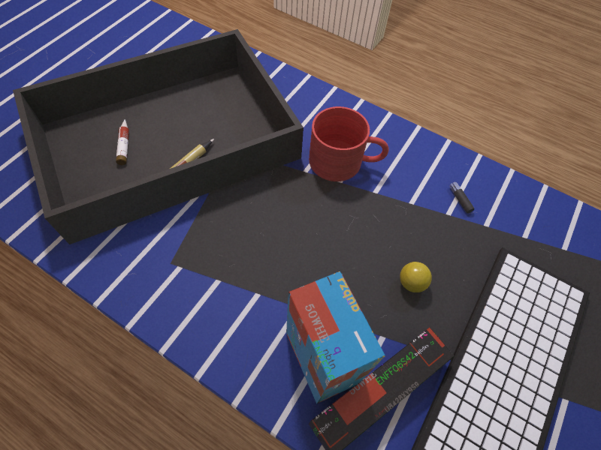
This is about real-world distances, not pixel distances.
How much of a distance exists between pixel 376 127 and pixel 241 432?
900mm

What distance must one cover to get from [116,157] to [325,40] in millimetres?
1602

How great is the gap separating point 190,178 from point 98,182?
165mm

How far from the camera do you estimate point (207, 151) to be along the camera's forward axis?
0.71 meters

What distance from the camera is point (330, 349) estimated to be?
1.330ft

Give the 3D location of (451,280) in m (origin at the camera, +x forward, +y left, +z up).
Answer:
(0.615, -0.220, -0.080)

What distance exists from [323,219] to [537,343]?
1.106ft

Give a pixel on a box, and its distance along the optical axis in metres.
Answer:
(380, 391), 0.498 metres

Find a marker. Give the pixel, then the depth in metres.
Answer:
(122,144), 0.691 metres

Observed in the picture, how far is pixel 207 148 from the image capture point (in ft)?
2.34

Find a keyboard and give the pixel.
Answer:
(507, 362)

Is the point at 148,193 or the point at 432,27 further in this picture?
the point at 432,27

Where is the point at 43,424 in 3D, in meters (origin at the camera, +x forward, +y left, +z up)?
(1.151, 0.699, -0.545)

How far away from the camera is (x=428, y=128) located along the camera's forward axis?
1.76 m

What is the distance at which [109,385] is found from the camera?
3.963 ft

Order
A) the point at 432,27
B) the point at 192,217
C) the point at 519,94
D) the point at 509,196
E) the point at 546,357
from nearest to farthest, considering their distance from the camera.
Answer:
1. the point at 546,357
2. the point at 192,217
3. the point at 509,196
4. the point at 519,94
5. the point at 432,27

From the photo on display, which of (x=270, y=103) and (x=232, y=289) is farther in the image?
(x=270, y=103)

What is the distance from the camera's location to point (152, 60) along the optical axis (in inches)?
28.46

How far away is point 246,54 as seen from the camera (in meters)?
0.74

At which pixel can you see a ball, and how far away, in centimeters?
(415, 277), 57.0 centimeters

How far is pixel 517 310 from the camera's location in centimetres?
57.7
